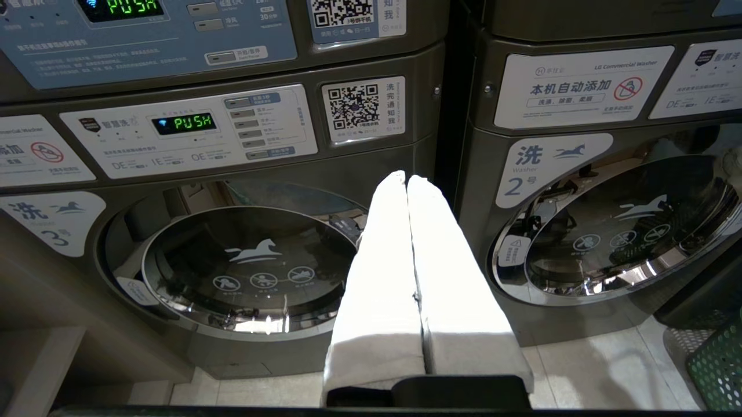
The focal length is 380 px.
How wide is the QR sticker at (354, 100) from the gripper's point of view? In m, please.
About 0.060 metres.
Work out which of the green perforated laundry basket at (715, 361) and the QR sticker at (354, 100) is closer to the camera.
The QR sticker.
